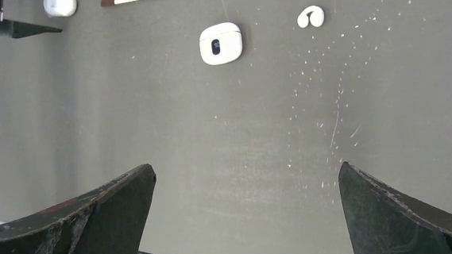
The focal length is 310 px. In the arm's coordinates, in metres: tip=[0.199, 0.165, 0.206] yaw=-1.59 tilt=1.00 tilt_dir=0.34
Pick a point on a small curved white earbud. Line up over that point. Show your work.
Small curved white earbud: pixel (310, 16)
Where the gripper would land: (337, 155)
Offset right in the picture ≈ -0.024 m
Offset up in the picture ≈ 0.145 m
Picture right, in the arm's axes = (cos(yaw), sin(yaw)) = (cos(-1.59), sin(-1.59)) = (-0.019, -1.000)
Picture up, in the arm's axes = (-sin(yaw), cos(yaw)) = (1.000, -0.019)
Move = offset right * picture right + offset up * picture up = -0.024 * (-0.019, -1.000) + 0.145 * (1.000, -0.019) = (0.145, 0.021) m
Target = tip + move = (0.199, 0.165) + (0.145, 0.021) = (0.344, 0.186) m
Distance to move = sqrt(0.145^2 + 0.021^2) = 0.147 m
Lined up before moving (within 0.02 m)? 0.147 >= 0.02, so no
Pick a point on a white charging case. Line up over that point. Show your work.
White charging case: pixel (220, 43)
Where the gripper would land: (337, 155)
Offset right in the picture ≈ -0.126 m
Offset up in the picture ≈ 0.126 m
Picture right, in the arm's axes = (cos(yaw), sin(yaw)) = (cos(-1.59), sin(-1.59)) = (-0.019, -1.000)
Picture up, in the arm's axes = (-sin(yaw), cos(yaw)) = (1.000, -0.019)
Move = offset right * picture right + offset up * picture up = -0.126 * (-0.019, -1.000) + 0.126 * (1.000, -0.019) = (0.128, 0.124) m
Target = tip + move = (0.199, 0.165) + (0.128, 0.124) = (0.327, 0.289) m
Distance to move = sqrt(0.128^2 + 0.124^2) = 0.178 m
Lined up before moving (within 0.02 m)? 0.178 >= 0.02, so no
